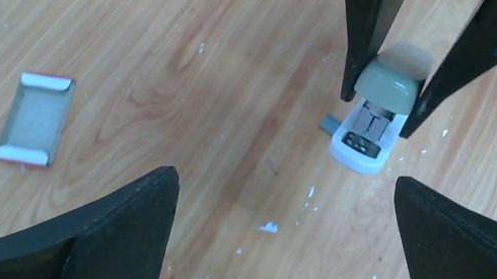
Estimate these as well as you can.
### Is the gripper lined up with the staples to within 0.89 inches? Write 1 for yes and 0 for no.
0

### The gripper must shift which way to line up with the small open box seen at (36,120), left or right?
Left

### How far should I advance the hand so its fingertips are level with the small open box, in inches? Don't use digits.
Five inches

